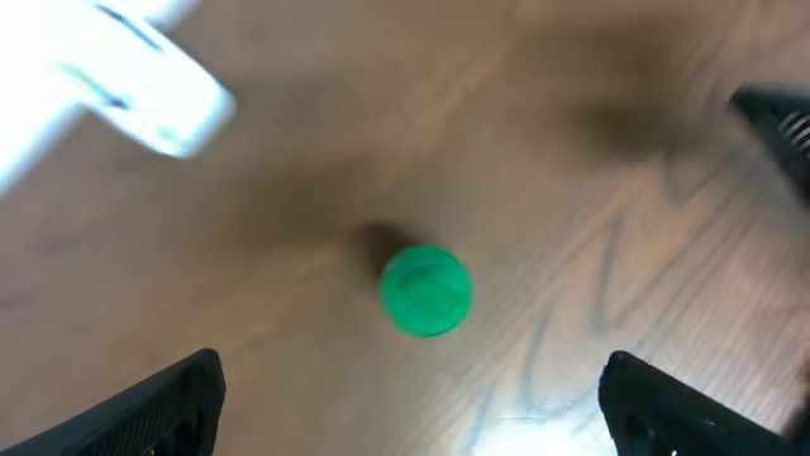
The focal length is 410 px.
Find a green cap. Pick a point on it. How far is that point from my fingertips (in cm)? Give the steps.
Where the fingertips would meet: at (403, 374), depth ≈ 9.5 cm
Green cap: at (425, 290), depth ≈ 29.4 cm
Ahead = object depth - fingertip depth = 29.4 - 9.5 = 19.9 cm
Right of the fingertips ≈ 1.4 cm
Down from the fingertips ≈ 1.0 cm
Distance = √(ahead² + right² + down²) = √(19.9² + 1.4² + 1.0²) = 20.0 cm
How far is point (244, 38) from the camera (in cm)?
45.9
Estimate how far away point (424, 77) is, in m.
0.426
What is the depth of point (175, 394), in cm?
8.0
